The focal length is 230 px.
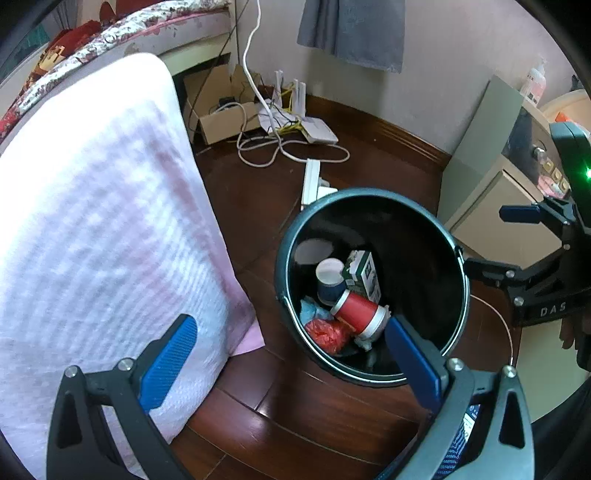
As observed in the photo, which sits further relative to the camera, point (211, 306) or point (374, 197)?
point (374, 197)

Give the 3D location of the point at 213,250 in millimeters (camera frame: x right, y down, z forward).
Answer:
(-64, -1, 186)

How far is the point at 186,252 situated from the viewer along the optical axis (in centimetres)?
15.0

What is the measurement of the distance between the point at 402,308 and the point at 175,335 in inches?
15.80

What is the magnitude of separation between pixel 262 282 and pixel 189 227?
0.346m

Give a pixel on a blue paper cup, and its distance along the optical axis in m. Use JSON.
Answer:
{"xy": [330, 279], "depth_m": 0.386}

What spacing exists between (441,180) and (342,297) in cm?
63.7

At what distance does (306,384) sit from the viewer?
1.259 ft

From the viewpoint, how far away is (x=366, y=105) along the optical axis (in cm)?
66.4

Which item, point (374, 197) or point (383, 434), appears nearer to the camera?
point (374, 197)

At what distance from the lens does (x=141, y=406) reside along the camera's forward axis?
1.84 inches

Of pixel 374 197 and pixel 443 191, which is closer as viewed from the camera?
pixel 374 197

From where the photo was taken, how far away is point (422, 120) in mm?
586

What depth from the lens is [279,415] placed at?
1.160 feet

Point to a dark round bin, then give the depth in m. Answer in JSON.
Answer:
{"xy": [284, 266], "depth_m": 0.233}

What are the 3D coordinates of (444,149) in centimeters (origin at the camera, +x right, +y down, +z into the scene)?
(56.6, -37.1, 61.6)

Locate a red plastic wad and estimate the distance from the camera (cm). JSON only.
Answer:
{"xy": [325, 334], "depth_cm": 37.5}

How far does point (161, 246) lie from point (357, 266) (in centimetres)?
30.6

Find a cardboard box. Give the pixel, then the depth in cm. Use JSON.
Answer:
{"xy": [224, 114], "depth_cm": 61.8}

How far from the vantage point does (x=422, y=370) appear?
2.68 inches

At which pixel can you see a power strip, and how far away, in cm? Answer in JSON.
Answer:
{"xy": [314, 181], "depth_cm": 52.8}

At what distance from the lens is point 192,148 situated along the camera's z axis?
0.691 metres

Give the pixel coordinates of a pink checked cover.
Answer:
[92, 221]
